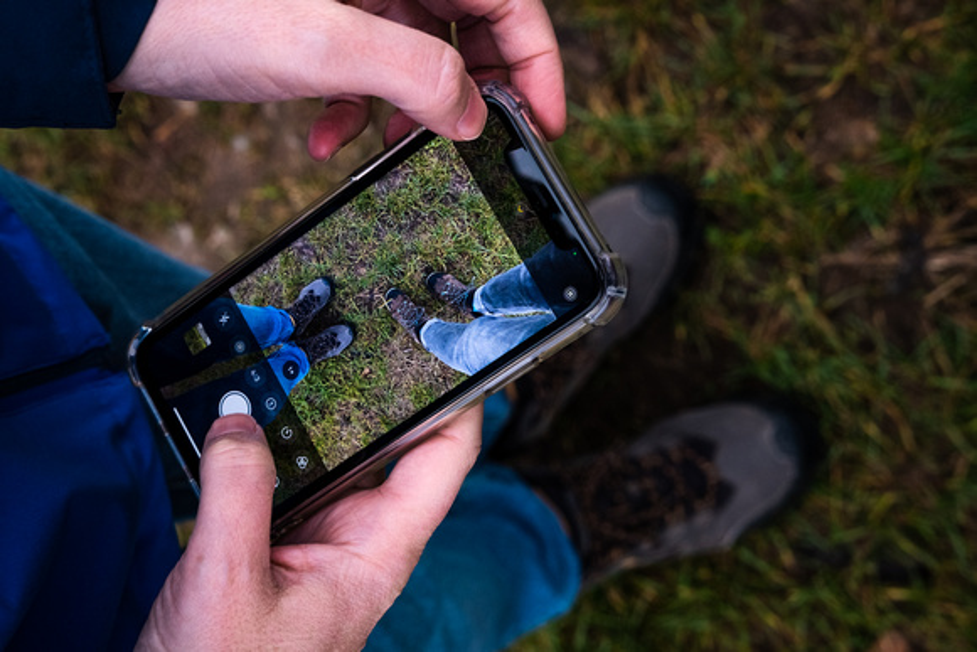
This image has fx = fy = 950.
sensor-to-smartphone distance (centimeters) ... 29.9
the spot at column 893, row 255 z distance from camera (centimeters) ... 44.2
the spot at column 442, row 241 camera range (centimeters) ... 29.5
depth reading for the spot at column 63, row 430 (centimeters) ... 28.1
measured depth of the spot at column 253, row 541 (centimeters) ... 25.7
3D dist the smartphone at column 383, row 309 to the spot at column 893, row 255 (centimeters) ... 26.5
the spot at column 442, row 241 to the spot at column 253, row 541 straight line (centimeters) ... 10.5
